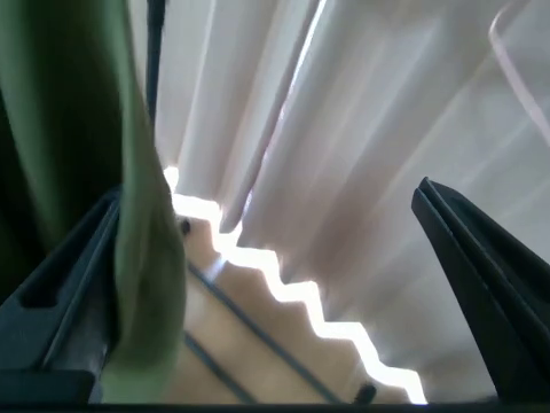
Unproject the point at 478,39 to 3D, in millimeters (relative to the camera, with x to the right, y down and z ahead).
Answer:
(277, -228, 519)

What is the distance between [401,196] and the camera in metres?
0.750

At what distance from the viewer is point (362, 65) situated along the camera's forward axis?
0.630 meters

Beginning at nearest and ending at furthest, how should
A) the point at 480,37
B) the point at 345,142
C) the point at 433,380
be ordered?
the point at 480,37, the point at 345,142, the point at 433,380

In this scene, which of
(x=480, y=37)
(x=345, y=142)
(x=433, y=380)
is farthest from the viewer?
(x=433, y=380)

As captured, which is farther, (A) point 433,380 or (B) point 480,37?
(A) point 433,380

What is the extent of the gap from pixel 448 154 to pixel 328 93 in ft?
0.773

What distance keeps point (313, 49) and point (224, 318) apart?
28.26 inches

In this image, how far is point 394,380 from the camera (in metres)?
1.091

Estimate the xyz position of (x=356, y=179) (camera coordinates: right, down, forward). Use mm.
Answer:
(169, -56, 786)

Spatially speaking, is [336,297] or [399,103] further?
[336,297]

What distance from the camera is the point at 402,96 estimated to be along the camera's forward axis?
2.055ft

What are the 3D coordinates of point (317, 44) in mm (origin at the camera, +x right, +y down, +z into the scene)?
(74, -282, 650)

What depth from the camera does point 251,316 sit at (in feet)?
3.431

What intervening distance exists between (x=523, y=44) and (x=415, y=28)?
138mm

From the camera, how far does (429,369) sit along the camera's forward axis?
3.445 ft

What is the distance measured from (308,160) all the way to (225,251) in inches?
17.66

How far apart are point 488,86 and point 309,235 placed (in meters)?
0.551

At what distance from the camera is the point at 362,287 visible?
984mm

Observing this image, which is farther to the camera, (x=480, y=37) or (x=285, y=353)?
(x=285, y=353)

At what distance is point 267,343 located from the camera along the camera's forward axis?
1023mm

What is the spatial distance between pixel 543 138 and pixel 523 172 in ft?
0.208

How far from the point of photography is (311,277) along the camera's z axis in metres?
1.103
